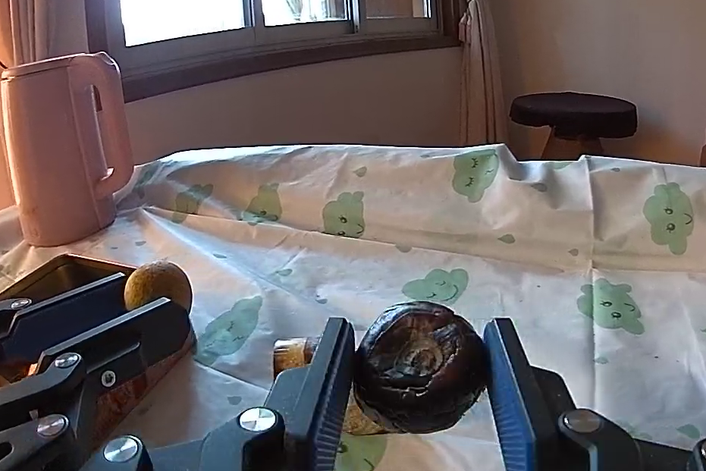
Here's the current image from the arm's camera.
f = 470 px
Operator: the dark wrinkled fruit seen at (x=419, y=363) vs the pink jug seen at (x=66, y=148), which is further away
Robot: Looks like the pink jug.
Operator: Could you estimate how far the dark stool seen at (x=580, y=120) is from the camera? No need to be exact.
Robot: Estimated at 187 cm.
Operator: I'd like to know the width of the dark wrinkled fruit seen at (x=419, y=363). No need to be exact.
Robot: Roughly 3 cm.
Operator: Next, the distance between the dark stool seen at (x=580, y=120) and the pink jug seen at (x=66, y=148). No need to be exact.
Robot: roughly 185 cm
